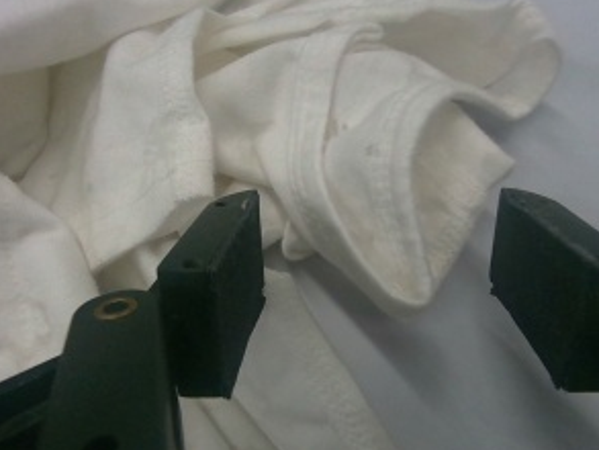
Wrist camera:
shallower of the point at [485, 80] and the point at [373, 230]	the point at [373, 230]
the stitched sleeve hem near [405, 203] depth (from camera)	87 millimetres
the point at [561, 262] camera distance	72 millimetres
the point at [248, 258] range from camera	87 millimetres
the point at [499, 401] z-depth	99 millimetres
